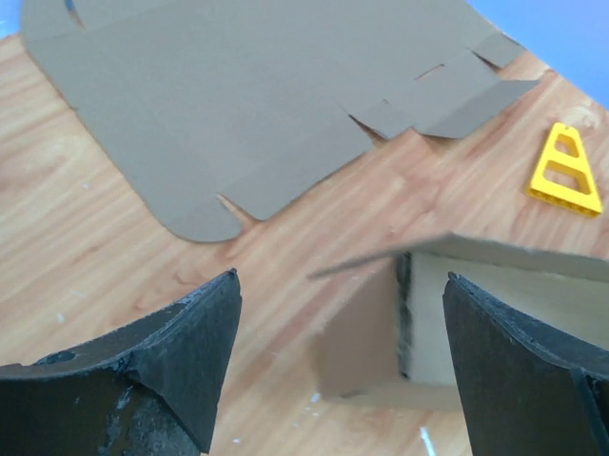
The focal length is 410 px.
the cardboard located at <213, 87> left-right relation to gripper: left
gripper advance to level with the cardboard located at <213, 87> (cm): 34
